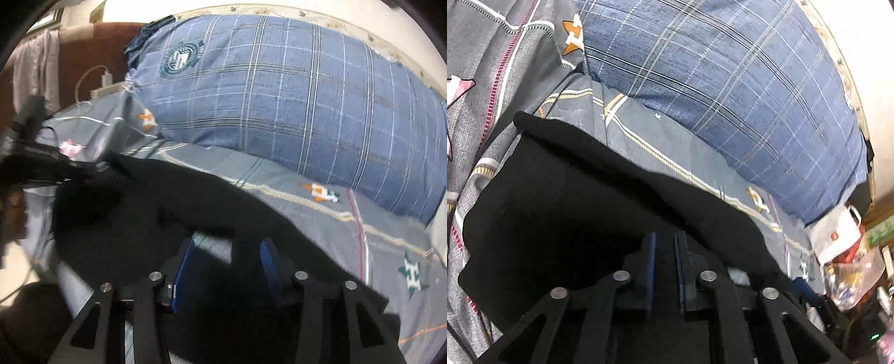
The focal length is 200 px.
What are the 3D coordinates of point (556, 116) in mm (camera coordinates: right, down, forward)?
(-139, -81, 210)

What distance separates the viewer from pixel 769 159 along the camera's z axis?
1.616 feet

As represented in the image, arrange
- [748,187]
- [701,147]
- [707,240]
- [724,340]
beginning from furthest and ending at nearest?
1. [748,187]
2. [701,147]
3. [707,240]
4. [724,340]

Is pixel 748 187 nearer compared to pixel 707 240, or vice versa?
pixel 707 240

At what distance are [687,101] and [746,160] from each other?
8.78 inches

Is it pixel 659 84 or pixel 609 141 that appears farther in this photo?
pixel 659 84

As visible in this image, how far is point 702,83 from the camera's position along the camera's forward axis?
0.360m

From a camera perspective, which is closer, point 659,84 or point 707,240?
point 707,240

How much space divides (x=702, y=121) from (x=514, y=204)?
379 millimetres

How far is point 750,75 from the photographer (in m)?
0.362

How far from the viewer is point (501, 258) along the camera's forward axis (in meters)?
0.088

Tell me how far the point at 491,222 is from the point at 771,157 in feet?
1.850

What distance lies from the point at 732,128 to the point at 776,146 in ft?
0.474

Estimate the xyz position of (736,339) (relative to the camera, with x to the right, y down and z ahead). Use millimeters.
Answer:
(19, 43, 42)

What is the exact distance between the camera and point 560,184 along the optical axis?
14.0 centimetres

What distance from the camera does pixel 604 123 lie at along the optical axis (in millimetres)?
260

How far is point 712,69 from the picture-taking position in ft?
1.132

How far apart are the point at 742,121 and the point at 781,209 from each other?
34.2 cm

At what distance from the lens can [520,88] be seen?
6.18 inches

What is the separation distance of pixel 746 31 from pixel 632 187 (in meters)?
0.387

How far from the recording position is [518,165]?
0.131 metres

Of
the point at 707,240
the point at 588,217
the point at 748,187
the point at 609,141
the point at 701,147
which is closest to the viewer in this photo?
the point at 588,217

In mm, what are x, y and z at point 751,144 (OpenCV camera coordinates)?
(196, -92, 460)
